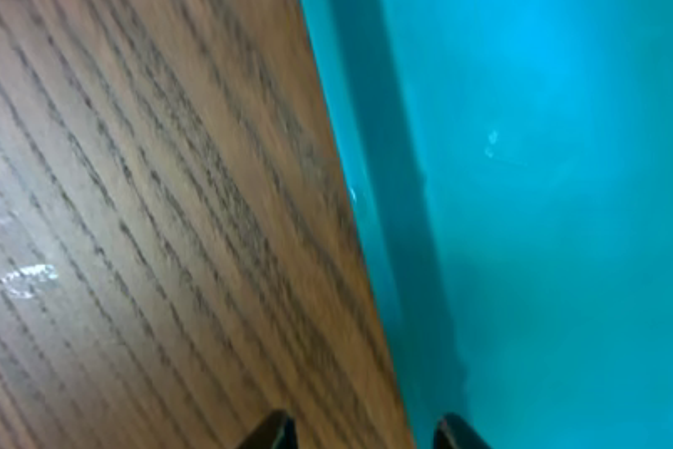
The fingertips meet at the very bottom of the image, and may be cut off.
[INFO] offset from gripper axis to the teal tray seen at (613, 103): 5.6 centimetres right, 4.9 centimetres up.
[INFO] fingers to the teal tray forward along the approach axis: 5.1 centimetres.
